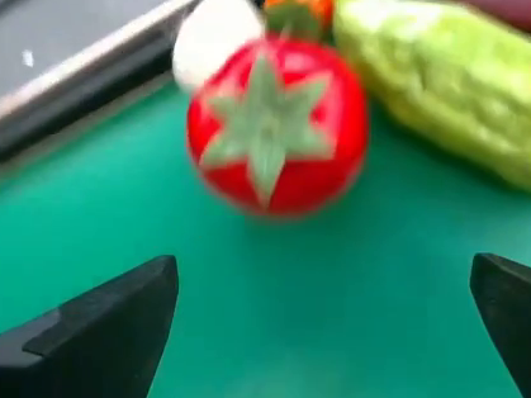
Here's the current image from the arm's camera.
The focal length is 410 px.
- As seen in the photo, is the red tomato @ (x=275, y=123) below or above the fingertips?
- Above.
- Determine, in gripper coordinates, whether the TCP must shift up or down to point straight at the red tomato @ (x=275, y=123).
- Up.
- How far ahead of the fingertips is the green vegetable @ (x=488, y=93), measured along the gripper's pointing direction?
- 2.0 inches.
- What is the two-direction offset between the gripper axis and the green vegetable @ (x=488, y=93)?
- Right 2.3 inches, then up 1.6 inches.
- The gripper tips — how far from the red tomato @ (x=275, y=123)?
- 2.2 inches.
